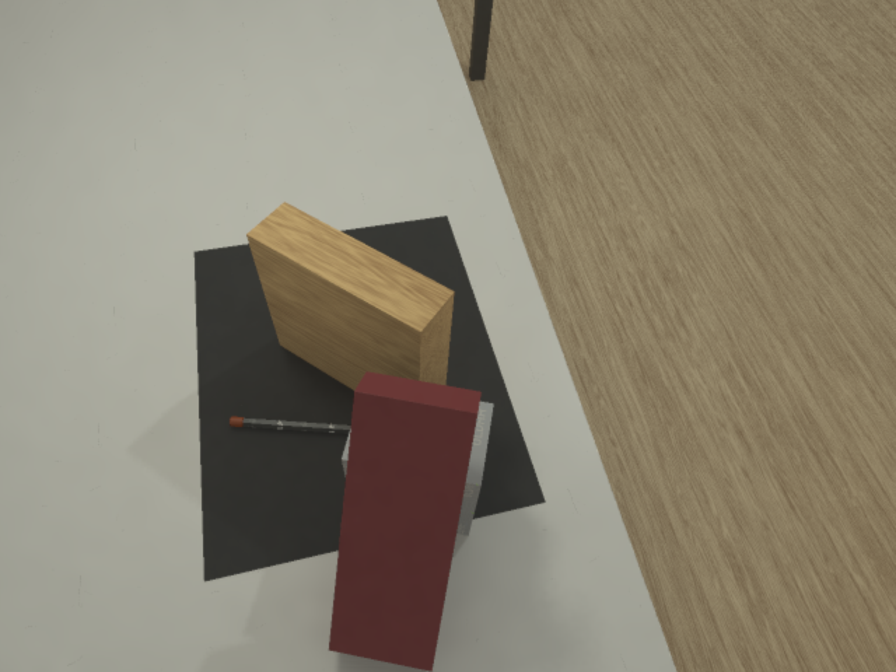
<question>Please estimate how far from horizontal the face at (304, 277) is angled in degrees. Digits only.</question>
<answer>90</answer>
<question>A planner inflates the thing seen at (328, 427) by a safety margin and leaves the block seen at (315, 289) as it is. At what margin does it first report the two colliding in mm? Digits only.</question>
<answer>35</answer>
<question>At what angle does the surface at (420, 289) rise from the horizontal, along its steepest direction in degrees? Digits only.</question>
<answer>0</answer>
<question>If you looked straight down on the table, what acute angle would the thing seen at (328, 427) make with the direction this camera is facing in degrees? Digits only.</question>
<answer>89</answer>
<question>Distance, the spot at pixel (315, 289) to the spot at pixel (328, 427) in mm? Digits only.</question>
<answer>166</answer>
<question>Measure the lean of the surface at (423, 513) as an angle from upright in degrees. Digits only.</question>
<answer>35</answer>
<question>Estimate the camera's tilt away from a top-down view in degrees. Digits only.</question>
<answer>35</answer>
